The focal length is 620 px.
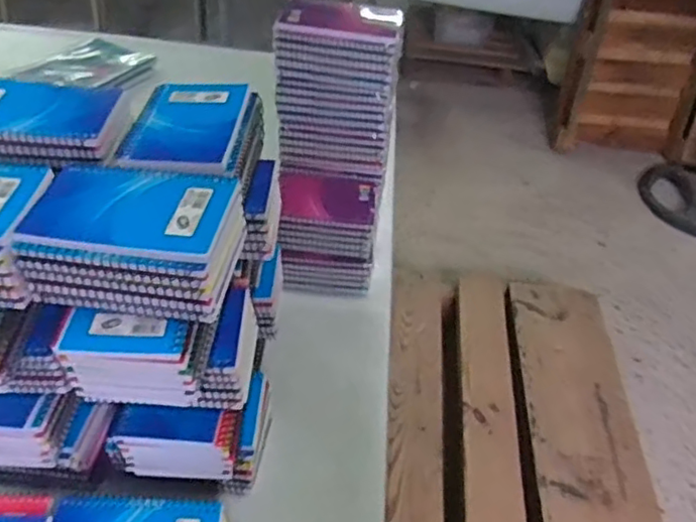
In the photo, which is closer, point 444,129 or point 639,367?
point 639,367

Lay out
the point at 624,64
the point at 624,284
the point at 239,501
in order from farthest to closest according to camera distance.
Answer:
1. the point at 624,64
2. the point at 624,284
3. the point at 239,501

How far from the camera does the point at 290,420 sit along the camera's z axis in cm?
62.0

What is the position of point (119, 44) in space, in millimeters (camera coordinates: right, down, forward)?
(-436, -413, 1190)

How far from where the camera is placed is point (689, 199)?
236.7 cm

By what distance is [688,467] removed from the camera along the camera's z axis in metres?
1.536

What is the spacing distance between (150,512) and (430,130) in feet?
6.491

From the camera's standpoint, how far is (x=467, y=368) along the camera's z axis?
5.001ft

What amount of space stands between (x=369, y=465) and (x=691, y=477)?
4.142 feet

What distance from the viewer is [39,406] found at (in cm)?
50.8

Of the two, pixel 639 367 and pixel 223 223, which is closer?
pixel 223 223

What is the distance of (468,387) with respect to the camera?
1470 mm

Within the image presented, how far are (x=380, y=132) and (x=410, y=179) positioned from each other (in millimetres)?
1586

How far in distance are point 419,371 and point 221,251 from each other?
3.652ft

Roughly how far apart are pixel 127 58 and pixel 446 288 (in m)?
0.975

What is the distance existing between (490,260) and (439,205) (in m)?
0.275

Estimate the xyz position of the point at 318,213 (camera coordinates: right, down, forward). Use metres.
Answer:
(-0.034, -0.055, 0.722)

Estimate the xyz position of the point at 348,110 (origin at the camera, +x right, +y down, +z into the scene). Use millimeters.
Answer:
(1, -175, 725)

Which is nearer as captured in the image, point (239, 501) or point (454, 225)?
point (239, 501)

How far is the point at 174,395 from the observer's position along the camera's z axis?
17.43 inches

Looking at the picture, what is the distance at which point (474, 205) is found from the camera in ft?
7.392

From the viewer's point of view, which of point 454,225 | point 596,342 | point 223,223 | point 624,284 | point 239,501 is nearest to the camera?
point 223,223

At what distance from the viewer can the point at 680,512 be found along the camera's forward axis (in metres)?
1.449
